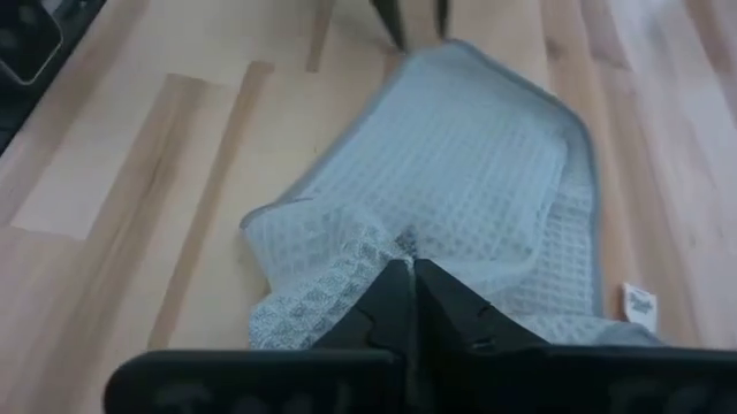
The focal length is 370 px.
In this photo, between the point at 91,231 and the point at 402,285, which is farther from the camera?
the point at 91,231

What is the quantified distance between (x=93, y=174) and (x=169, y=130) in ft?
0.143

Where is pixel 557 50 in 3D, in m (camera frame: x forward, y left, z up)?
(0.314, -0.159, 0.135)

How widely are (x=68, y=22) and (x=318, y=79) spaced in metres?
0.148

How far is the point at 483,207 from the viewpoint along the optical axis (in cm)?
21.5

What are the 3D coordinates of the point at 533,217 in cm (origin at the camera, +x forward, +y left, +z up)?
(21.7, -9.5, -0.5)

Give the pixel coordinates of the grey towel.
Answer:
(396,248)

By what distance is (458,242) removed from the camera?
203 mm

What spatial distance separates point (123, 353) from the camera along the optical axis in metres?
0.159

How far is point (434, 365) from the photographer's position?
77 mm

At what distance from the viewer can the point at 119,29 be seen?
232mm

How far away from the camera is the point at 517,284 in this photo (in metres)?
0.201

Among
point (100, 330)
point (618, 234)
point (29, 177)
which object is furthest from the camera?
point (618, 234)

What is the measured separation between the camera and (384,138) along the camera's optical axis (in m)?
0.230

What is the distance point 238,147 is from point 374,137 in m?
0.080

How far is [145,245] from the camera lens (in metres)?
0.180

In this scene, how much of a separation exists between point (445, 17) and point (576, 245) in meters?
0.168

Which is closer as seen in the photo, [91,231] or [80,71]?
[91,231]
